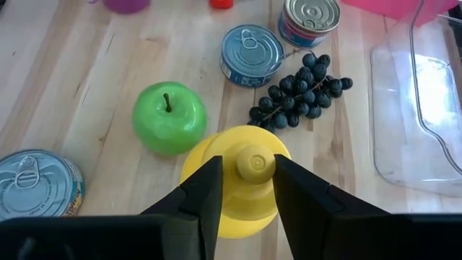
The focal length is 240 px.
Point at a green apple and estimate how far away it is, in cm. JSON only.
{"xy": [169, 121], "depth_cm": 23.4}
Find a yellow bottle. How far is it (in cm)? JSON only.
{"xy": [247, 145], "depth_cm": 11.4}
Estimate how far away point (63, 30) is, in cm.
32.2
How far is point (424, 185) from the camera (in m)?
0.321
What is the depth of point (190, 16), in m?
0.359
